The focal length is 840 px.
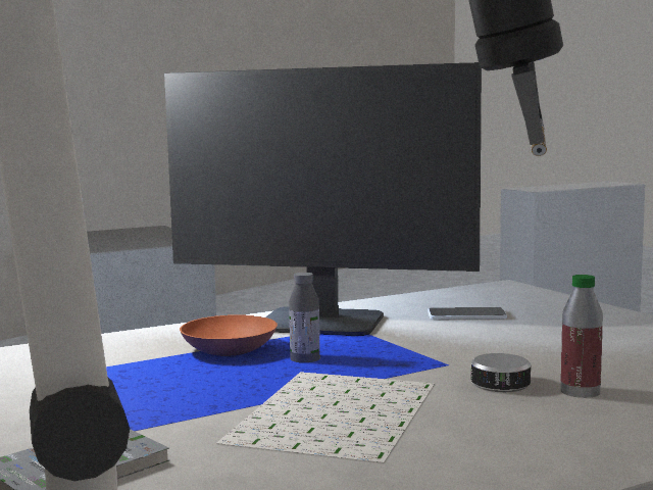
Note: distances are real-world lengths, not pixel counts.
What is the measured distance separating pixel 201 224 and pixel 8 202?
0.977m

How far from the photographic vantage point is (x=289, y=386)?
1232 mm

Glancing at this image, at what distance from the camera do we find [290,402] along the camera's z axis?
45.74 inches

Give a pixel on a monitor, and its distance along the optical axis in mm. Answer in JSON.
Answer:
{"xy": [327, 173], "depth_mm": 1556}

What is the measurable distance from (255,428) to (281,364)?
0.275m

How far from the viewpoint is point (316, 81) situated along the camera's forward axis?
1534mm

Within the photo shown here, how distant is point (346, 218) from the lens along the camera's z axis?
5.118ft

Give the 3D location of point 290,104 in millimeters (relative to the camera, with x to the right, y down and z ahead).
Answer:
(-67, -259, 1553)

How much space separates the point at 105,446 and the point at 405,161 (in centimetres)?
95.2

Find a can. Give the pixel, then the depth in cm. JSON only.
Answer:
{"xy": [501, 372], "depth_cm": 118.3}

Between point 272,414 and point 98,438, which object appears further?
point 272,414

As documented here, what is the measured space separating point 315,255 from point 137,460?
705 millimetres

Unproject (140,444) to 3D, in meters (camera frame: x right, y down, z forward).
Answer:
(-0.218, 0.233, 0.983)

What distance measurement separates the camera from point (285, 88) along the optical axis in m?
1.551

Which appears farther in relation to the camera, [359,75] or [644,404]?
[359,75]

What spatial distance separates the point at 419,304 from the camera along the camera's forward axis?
1749mm

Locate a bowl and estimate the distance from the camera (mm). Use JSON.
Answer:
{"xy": [229, 330], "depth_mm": 1492}

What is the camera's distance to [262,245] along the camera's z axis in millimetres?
1608

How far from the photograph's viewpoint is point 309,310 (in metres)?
1.338

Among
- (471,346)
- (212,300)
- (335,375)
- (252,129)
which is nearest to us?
(335,375)
